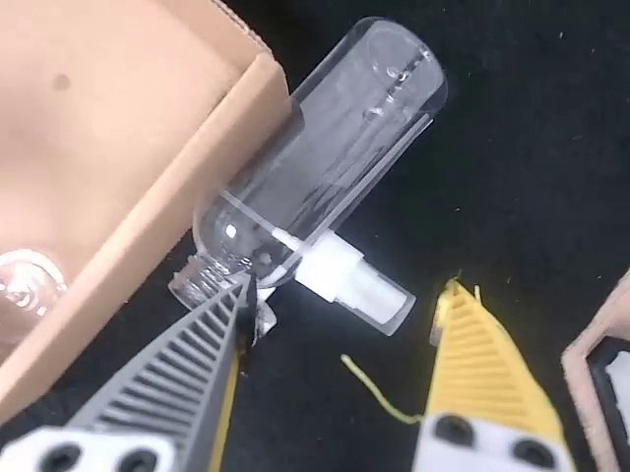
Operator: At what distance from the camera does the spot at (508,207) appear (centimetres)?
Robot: Approximately 19.3 centimetres.
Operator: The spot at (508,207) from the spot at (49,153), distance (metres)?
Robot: ~0.209 metres
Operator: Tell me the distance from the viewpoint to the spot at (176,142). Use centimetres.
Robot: The spot at (176,142) sits about 20.3 centimetres away.
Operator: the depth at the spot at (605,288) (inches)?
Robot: I'd say 7.5 inches.
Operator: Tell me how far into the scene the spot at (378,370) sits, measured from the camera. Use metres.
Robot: 0.194 metres or so.
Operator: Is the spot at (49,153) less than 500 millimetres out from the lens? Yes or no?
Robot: Yes.
